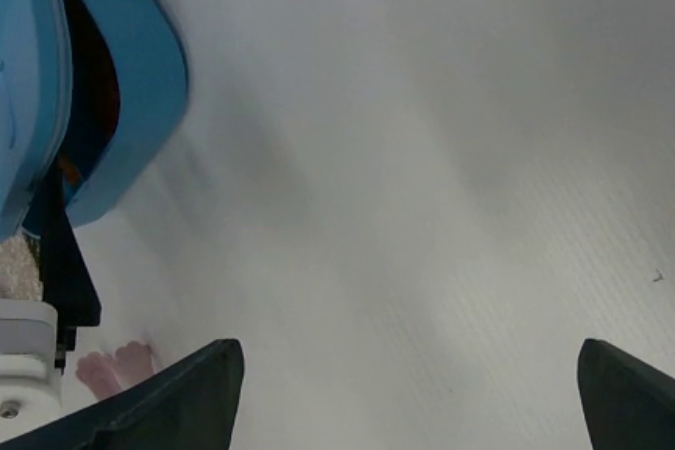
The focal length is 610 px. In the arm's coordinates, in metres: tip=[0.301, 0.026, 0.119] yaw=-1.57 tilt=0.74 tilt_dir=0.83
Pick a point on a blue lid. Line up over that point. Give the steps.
Blue lid: at (19, 85)
Where the gripper would land: (570, 229)
Gap right in the picture ≈ -0.263 m
Gap up in the picture ≈ 0.046 m
Picture right, in the arm's axes = (cos(yaw), sin(yaw)) = (cos(-1.57), sin(-1.57)) = (0.001, -1.000)
Picture up, in the arm's axes = (-sin(yaw), cos(yaw)) = (1.000, 0.001)
Move = gap right * picture right + gap up * picture up = -0.263 * (0.001, -1.000) + 0.046 * (1.000, 0.001) = (0.046, 0.263) m
Target = tip + move = (0.301, 0.026) + (0.046, 0.263) = (0.347, 0.289) m
Length of the move = sqrt(0.046^2 + 0.263^2) = 0.267 m
Lined up to begin with (within 0.02 m)? 0.267 >= 0.02, so no
